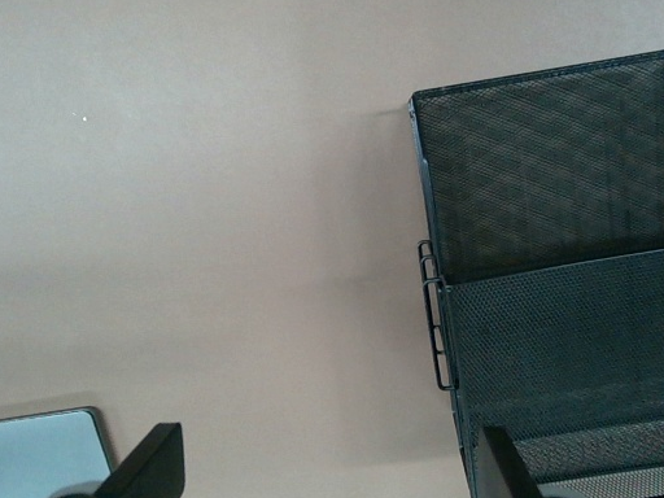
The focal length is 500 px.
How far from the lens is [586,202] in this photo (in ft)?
1.526

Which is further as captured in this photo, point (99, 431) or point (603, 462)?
point (99, 431)

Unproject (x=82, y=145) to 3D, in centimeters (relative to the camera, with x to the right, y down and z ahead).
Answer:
(-23.8, -9.9, 49.8)

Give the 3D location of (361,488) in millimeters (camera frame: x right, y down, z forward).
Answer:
(33, 268, 554)

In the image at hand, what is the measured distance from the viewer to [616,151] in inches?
17.82

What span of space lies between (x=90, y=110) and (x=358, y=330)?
0.334 m

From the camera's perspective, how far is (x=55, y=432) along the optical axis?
1.822 ft

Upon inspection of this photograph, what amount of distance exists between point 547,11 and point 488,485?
1.438 feet

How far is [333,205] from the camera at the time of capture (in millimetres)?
490

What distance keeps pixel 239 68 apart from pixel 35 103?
197 millimetres

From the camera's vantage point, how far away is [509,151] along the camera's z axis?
462mm

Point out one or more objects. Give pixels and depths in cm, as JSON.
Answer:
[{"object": "basket", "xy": [573, 332], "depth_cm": 48.9}]

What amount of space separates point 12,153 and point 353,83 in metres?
0.336

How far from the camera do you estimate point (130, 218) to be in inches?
20.05

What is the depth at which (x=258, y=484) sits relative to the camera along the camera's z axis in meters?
0.563

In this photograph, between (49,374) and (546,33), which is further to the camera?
(49,374)

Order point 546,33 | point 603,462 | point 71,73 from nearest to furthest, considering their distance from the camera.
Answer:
point 603,462 → point 546,33 → point 71,73

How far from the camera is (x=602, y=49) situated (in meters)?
0.439
